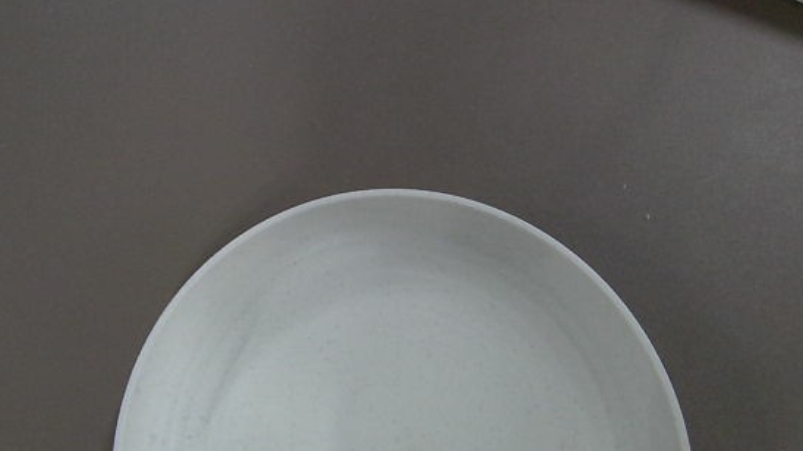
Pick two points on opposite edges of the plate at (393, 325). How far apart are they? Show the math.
Real size ≈ 19.9 cm
Edges: (123, 403), (676, 403)
Apparent size = 676 − 123 = 553 px
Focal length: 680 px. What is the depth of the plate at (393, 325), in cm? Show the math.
Depth = focal length × real size ÷ apparent size = 680 × 19.9 ÷ 553 = 24.5 cm
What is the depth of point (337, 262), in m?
0.265
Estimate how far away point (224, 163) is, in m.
0.300
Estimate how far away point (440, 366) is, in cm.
25.9
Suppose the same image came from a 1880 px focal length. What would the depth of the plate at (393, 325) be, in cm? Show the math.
Depth = focal length × real size ÷ apparent size = 1880 × 19.9 ÷ 553 = 67.7 cm
